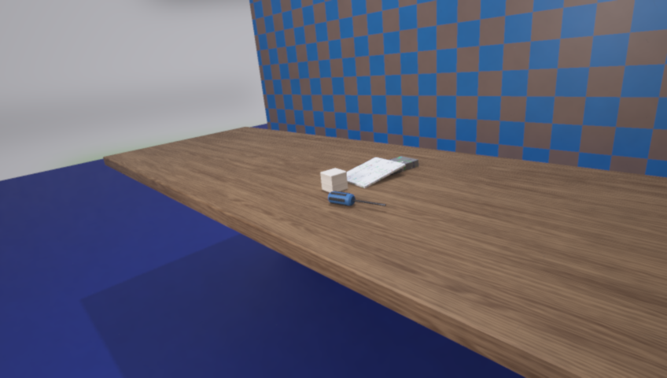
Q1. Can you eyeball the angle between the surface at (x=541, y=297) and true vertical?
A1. 90 deg

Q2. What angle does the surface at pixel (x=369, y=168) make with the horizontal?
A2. 9 deg

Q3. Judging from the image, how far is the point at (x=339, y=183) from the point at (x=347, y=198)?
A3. 9 cm

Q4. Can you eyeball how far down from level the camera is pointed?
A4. 19 deg

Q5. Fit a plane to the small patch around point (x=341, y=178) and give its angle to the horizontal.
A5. 90 deg

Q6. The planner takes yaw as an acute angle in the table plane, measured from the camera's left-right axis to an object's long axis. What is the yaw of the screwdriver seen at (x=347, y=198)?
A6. 34 deg

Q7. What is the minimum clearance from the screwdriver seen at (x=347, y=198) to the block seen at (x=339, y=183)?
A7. 4 cm

